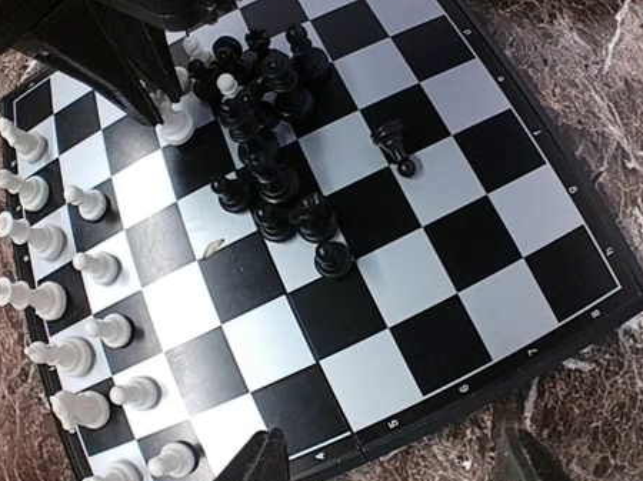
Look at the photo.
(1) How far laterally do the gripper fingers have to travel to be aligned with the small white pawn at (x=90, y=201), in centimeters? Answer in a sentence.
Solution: The arm's lateral step to align the jaws with the small white pawn at (x=90, y=201) is 14.7cm left.
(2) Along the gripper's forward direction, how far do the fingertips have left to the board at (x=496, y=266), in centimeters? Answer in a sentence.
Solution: The remaining forward travel before the fingers are even with the board at (x=496, y=266) is 10.7cm.
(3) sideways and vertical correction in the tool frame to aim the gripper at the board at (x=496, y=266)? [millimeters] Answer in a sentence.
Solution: The in-plane displacement from the gripper axis to the board at (x=496, y=266) amounts to 43mm right and 21mm down.
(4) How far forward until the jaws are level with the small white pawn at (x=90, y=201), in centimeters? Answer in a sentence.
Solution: Counting only the direction the gripper points, the small white pawn at (x=90, y=201) is ahead of the jaw tips by 12.7cm.
